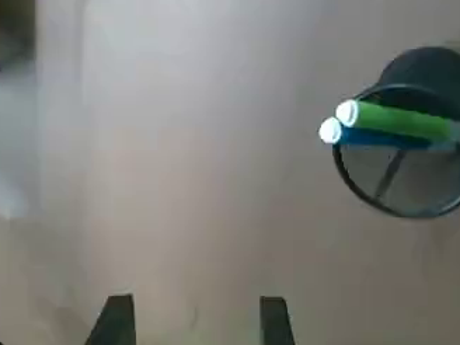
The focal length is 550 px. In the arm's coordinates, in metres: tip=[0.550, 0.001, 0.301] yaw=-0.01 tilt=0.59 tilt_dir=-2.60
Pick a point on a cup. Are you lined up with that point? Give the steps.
Cup: at (450, 86)
Spot straight below the gripper: (395, 88)
Offset right in the picture ≈ 0.028 m
Offset up in the picture ≈ -0.001 m
Picture right, in the arm's axes = (cos(yaw), sin(yaw)) = (cos(-0.01), sin(-0.01)) = (1.000, -0.010)
Picture up, in the arm's axes = (-sin(yaw), cos(yaw)) = (0.010, 1.000)
Move = offset right × picture right + offset up × picture up = 0.028 × (1.000, -0.010) + (-0.001) × (0.010, 1.000) = (0.028, -0.001) m
New position = tip + move = (0.550, 0.001) + (0.028, -0.001) = (0.578, 0.000) m
Length of the move = √(0.028² + (-0.001)²) = 0.028 m
Lined up (within 0.02 m)? 0.028 ≥ 0.02, so no
